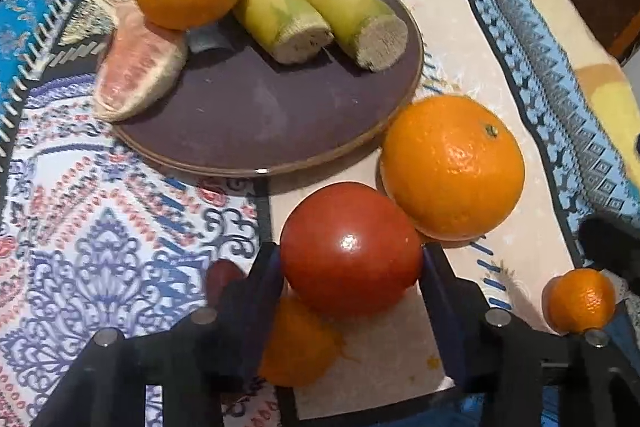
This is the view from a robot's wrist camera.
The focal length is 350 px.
If the photo is trimmed a little at a time from the bottom, which of the red tomato at pixel 350,250 or the orange at pixel 450,161 gets cut off first?
the red tomato
If I nudge the orange at pixel 450,161 away from the red tomato at pixel 350,250, which way does it travel in the photo, right or left?
right
Would cropping away the left half of the photo leave the orange at pixel 450,161 in it?
yes
